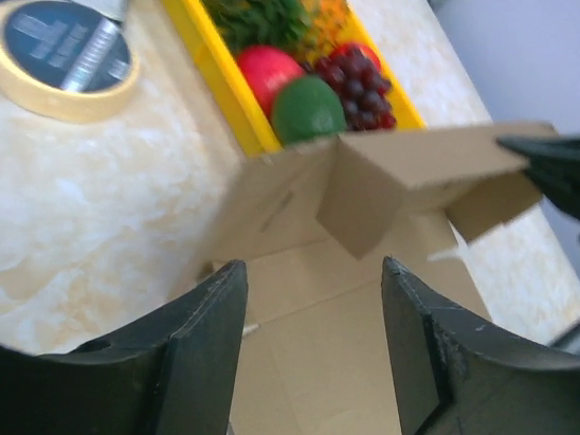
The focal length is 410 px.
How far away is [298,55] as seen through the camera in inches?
19.38

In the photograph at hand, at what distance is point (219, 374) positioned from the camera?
0.356 feet

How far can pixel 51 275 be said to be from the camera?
304mm

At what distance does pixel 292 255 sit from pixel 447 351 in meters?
0.342

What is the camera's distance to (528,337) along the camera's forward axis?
55.4 centimetres

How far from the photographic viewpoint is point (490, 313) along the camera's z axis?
21.01 inches

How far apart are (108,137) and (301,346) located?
0.832 ft

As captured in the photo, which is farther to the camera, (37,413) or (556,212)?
(556,212)

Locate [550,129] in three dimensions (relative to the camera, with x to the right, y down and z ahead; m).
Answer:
(0.248, -0.083, 0.377)

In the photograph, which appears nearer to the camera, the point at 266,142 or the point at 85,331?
the point at 85,331

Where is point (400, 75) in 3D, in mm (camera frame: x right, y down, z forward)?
(182, -233, 668)

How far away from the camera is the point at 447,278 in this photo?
1.700ft

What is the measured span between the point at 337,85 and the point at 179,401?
0.369 metres

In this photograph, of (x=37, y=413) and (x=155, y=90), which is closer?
(x=37, y=413)

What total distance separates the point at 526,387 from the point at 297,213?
280 mm

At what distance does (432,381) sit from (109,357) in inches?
2.39

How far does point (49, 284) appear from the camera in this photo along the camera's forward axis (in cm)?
30.1

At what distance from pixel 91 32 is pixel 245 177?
9.53 inches

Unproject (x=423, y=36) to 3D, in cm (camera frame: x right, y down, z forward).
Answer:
(25.6, -34.7, 77.4)

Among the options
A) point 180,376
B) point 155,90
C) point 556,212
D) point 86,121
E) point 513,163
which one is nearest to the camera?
point 180,376

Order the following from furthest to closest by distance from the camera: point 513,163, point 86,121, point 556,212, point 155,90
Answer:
point 556,212, point 155,90, point 86,121, point 513,163

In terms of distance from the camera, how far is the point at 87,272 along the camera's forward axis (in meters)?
0.317

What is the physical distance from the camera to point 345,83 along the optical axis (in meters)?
0.413
